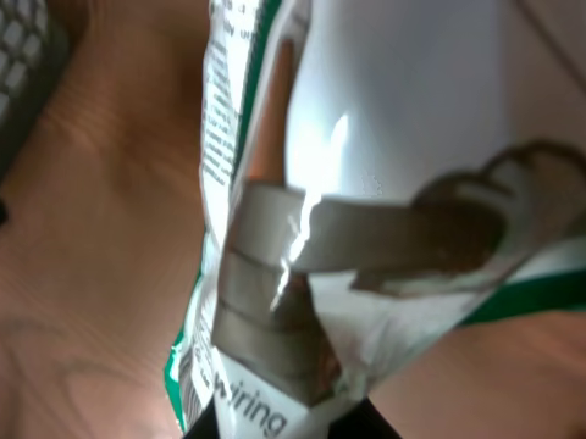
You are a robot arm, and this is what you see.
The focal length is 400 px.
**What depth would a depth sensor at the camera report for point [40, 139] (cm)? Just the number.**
43.0

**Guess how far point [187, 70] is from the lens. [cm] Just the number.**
39.9

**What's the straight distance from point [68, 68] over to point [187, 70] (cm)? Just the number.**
14.9

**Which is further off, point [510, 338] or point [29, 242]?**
point [29, 242]

